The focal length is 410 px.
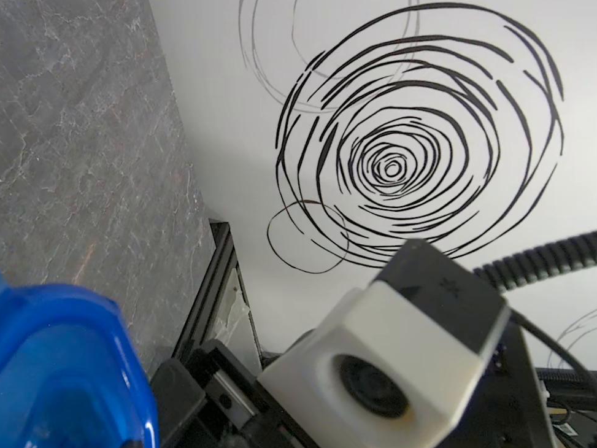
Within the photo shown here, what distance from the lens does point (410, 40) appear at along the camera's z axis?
496 mm

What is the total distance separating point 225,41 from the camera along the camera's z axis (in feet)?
1.626

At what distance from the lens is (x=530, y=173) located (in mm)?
569

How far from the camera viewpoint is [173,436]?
0.134m

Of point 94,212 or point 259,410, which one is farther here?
point 94,212

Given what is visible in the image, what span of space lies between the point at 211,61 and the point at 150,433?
0.484 metres

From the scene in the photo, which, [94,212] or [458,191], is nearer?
[94,212]

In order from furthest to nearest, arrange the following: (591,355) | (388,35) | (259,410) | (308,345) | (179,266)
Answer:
(591,355)
(388,35)
(179,266)
(259,410)
(308,345)

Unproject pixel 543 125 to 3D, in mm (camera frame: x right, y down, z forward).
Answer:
(251, -101, 539)

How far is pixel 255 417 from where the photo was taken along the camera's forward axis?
0.506ft

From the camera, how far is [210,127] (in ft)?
1.809

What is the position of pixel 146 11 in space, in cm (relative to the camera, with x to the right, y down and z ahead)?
(-16.2, -21.5, 41.2)

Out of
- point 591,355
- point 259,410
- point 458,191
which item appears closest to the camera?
point 259,410

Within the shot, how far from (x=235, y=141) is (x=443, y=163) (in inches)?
10.03

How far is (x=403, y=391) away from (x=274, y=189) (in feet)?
1.620

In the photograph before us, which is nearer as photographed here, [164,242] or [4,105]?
[4,105]

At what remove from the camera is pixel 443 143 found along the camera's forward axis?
554mm

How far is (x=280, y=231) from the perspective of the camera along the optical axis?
2.087 ft

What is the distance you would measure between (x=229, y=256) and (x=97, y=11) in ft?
1.273

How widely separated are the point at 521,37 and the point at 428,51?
0.269 ft

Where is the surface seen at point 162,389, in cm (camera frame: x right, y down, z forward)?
(-4.8, 5.5, 13.9)

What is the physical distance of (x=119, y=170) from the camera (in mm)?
343

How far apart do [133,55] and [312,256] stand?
386 millimetres
